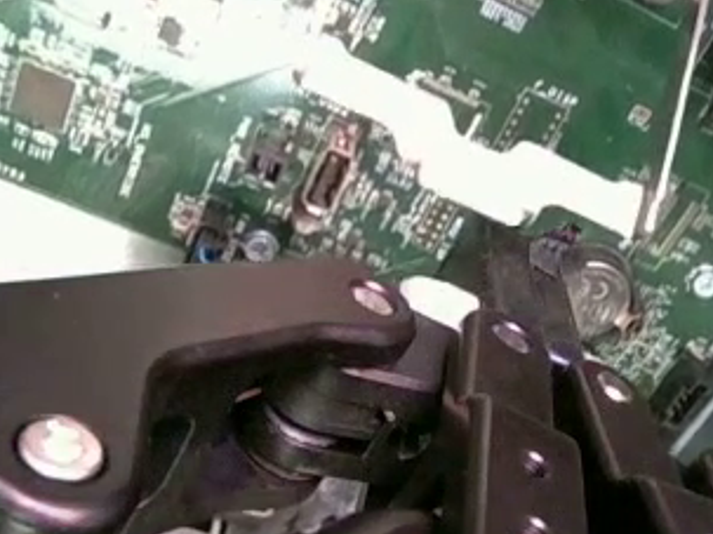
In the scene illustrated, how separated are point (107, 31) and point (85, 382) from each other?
0.408 ft

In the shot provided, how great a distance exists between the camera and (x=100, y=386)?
80 millimetres

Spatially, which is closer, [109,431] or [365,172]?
[109,431]

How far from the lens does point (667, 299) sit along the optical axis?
213 mm

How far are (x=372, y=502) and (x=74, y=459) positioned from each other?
0.164 ft

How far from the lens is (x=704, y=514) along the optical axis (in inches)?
3.74

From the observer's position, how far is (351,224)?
0.207m

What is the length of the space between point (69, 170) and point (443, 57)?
0.270 feet

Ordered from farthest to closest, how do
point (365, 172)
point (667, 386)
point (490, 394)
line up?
point (667, 386), point (365, 172), point (490, 394)

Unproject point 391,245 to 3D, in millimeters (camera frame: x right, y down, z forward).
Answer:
(8, -4, 209)

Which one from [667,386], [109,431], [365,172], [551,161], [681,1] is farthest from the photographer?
[667,386]

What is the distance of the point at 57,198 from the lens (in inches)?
8.14

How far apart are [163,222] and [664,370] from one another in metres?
0.123

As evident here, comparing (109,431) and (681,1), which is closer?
(109,431)

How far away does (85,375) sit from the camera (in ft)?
0.264

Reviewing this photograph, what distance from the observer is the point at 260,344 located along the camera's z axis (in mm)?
97

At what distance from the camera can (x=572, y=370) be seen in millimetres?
124

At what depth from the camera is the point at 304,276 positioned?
112 mm

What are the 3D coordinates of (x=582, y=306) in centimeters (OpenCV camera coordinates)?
(5.1, 0.9, 20.8)

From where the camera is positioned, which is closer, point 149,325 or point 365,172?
point 149,325

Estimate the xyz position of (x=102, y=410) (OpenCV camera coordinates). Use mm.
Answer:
(-21, 12, 77)

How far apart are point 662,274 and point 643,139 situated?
34 mm

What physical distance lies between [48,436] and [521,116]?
0.461ft
